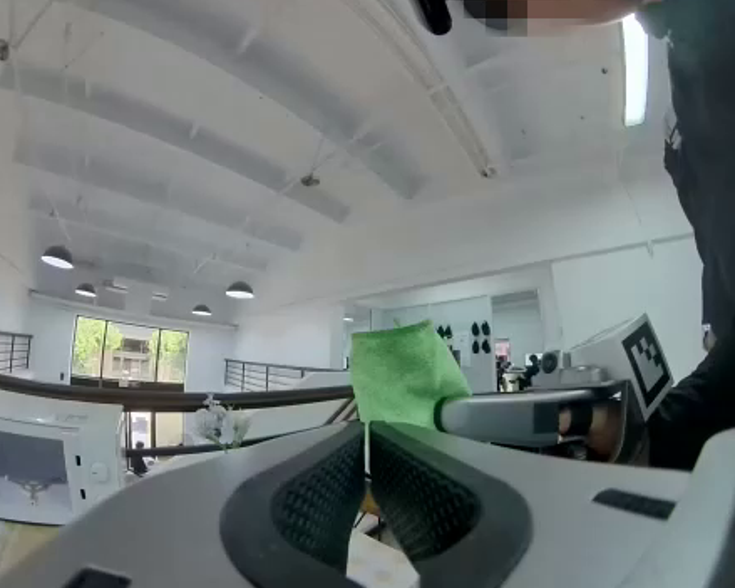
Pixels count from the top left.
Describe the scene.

A bright indoor space has a white beamed ceiling, dome-shaped hanging lamps, railings and a large window in the background. Gripper jaws with dark textured pads are in the foreground, with a piece of green fabric just beyond them. A person in dark clothing is partly visible on the right, near a device with a black-and-white square marker.

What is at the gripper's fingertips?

A green cloth

Give me the depth of the green cloth near [400, 372].

0.15 m

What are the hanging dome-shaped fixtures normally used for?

Lighting the room

